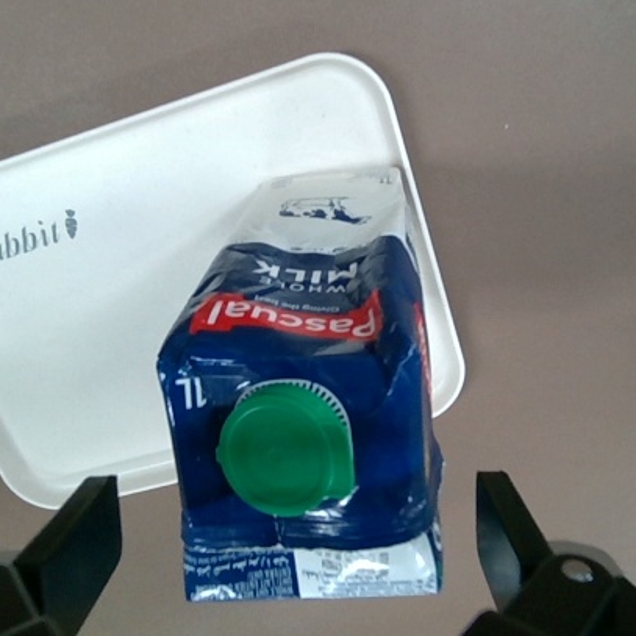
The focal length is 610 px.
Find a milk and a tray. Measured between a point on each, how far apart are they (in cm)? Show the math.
Milk: at (303, 355), depth ≈ 15.4 cm
Tray: at (69, 339), depth ≈ 36.0 cm
Offset in the image plane ≈ 15.4 cm
Depth offset = 36.0 - 15.4 = 20.6 cm
Total distance = sqrt(offset in the image plane^2 + depth offset^2) = sqrt(15.4^2 + 20.6^2) = 25.7 cm
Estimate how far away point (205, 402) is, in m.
0.155
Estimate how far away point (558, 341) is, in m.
0.356
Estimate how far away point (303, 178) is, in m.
0.317
